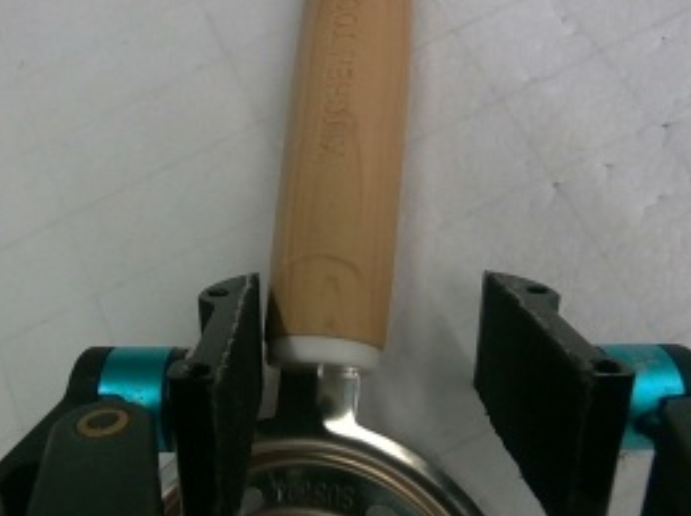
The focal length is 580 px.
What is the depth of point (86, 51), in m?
0.138
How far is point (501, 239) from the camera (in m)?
0.114
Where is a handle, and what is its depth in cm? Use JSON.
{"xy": [345, 144], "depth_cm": 10.6}
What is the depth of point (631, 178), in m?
0.113
